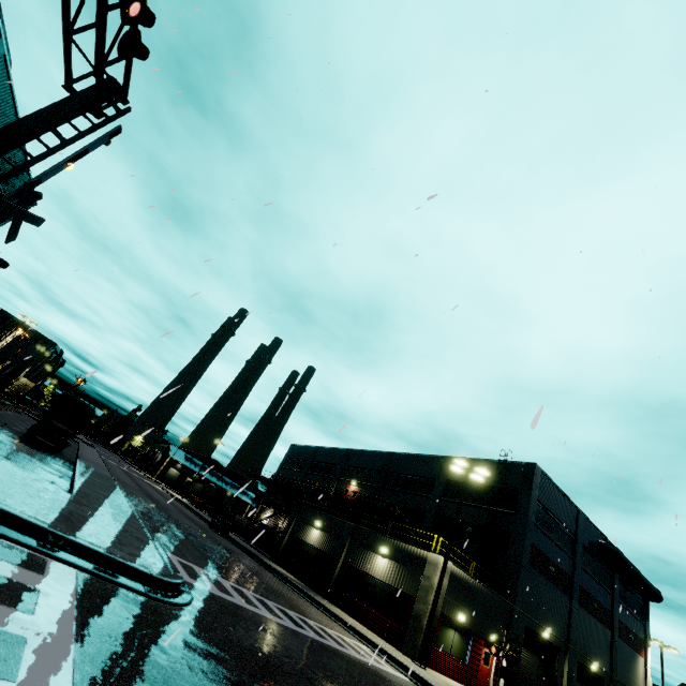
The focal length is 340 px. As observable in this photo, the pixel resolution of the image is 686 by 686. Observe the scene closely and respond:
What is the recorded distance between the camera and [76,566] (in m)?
6.14

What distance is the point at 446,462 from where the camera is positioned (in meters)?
33.5

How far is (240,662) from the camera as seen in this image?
6113mm

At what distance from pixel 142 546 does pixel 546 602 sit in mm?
28799

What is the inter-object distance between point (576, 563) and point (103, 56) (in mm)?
40075

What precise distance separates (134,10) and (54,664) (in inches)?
410

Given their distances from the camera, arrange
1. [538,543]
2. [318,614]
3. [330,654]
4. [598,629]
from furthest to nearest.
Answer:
[598,629] → [538,543] → [318,614] → [330,654]

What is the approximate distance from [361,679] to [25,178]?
38544mm

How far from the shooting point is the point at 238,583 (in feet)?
43.4

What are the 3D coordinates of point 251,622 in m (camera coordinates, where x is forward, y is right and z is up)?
(9.02, -2.41, -7.34)

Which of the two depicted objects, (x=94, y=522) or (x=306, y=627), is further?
(x=306, y=627)

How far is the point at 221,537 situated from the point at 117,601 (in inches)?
1054

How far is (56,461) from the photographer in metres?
20.3

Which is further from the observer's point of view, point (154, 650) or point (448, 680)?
point (448, 680)

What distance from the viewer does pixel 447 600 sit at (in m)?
19.2

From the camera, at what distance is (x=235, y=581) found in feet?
43.6

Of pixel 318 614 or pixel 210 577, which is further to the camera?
pixel 318 614

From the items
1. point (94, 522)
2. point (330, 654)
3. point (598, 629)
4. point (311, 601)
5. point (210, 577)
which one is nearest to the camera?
point (94, 522)

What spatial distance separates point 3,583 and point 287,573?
25777mm

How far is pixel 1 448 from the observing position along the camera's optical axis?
14.8 meters

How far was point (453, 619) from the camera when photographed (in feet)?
63.0

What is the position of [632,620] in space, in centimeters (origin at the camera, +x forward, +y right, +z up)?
(3281, 2774, -2651)

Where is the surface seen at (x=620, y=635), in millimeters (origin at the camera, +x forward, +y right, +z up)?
(30672, 24777, -26119)
